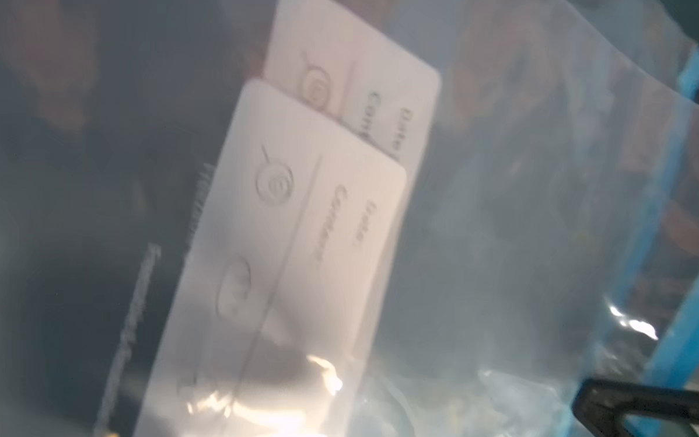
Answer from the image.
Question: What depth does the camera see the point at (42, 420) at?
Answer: 7.1 cm.

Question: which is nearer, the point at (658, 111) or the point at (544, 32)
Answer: The point at (544, 32).

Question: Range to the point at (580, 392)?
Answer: 16.1 cm.

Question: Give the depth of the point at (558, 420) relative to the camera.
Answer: 18.3 cm.

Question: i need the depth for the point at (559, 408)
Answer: 18.2 cm.

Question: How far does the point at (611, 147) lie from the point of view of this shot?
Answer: 15.7 cm.

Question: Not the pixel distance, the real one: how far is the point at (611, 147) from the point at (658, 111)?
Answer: 2.9 cm.

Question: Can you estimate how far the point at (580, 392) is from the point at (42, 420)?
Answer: 18.0 cm.

